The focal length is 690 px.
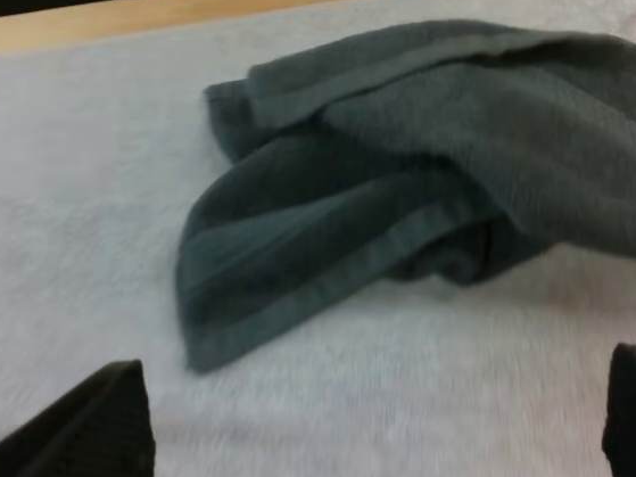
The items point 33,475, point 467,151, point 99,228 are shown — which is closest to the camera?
point 33,475

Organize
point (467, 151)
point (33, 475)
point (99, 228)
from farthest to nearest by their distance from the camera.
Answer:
point (99, 228) > point (467, 151) > point (33, 475)

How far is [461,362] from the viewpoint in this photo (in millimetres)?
350

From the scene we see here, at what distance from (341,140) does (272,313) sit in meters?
0.10

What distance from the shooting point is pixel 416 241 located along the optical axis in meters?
0.35

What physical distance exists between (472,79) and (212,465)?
23.9 centimetres

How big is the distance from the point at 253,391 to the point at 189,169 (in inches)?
5.97

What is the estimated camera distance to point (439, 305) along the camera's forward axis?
0.36 m

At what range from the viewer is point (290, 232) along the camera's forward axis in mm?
364

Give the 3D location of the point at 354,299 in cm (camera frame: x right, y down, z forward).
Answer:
(2.0, 3.4, 37.8)

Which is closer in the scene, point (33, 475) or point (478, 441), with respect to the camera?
point (33, 475)

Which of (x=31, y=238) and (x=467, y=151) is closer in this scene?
(x=467, y=151)

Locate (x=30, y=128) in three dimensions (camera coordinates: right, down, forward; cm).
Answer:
(-19.9, -7.6, 49.1)

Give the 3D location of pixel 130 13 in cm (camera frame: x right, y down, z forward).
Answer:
(-13.6, -16.3, 51.4)

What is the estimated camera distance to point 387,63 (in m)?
0.38

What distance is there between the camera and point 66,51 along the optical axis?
513mm

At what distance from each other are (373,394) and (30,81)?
0.34 meters

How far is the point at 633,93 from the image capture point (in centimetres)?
36.8

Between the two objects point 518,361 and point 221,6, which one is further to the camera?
point 221,6

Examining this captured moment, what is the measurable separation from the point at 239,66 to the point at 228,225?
0.457 ft

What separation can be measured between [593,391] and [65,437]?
299 mm

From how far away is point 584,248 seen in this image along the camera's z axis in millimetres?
326

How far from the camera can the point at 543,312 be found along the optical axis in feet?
1.15
